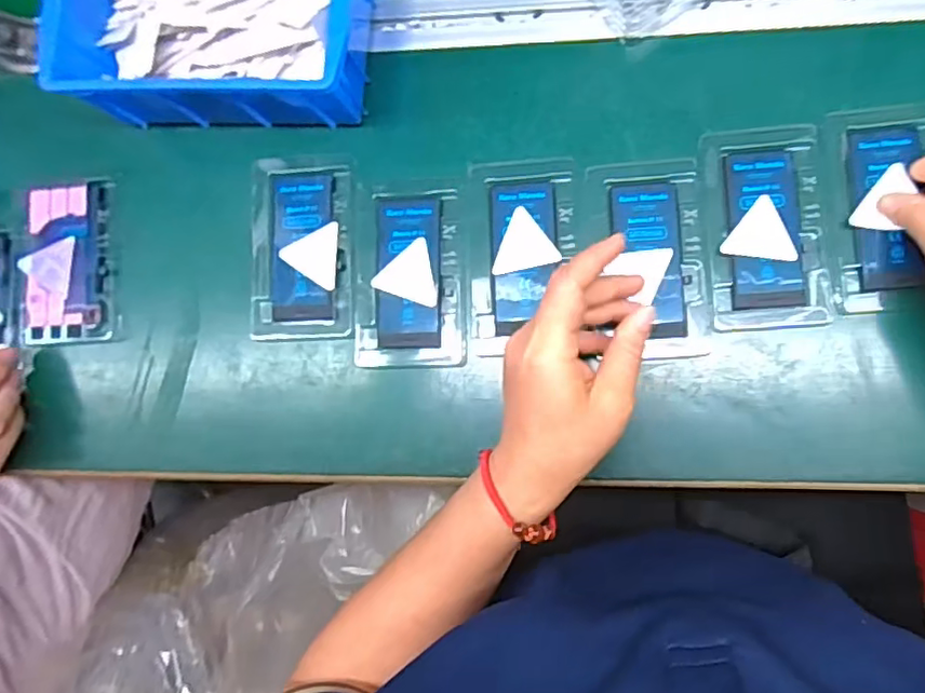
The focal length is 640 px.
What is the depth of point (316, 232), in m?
0.429
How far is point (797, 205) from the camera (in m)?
0.402
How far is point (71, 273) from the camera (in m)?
0.452
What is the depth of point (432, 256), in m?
0.424
